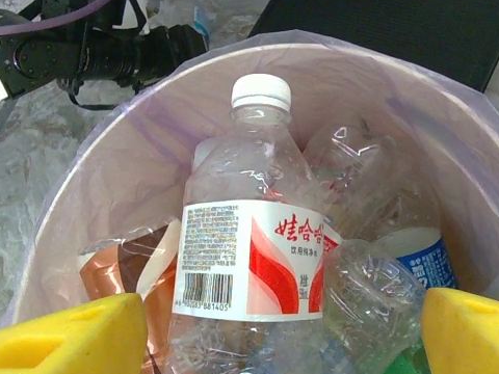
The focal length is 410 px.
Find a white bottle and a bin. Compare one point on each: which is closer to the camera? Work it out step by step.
White bottle: pixel (244, 338), depth: about 16.0 cm
Bin: pixel (123, 183), depth: about 24.3 cm
Depths: 16.0 < 24.3
Closer to the camera: white bottle
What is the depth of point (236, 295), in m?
0.161
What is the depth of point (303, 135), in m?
0.303
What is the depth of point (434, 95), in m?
0.184
